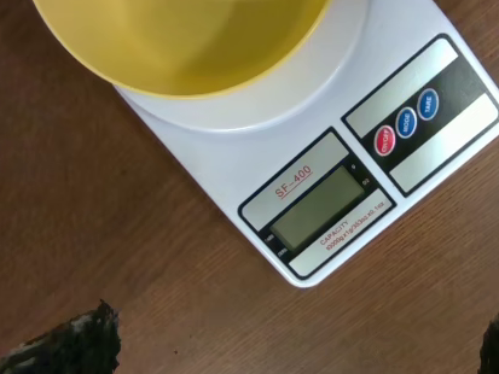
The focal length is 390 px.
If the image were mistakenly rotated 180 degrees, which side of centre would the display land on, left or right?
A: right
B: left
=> B
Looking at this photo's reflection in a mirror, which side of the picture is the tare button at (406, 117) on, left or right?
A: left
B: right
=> A
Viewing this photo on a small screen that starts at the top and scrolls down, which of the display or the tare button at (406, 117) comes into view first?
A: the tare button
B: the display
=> A
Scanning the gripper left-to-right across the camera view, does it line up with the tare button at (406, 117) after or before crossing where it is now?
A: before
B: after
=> B
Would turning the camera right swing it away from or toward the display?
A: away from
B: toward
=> B
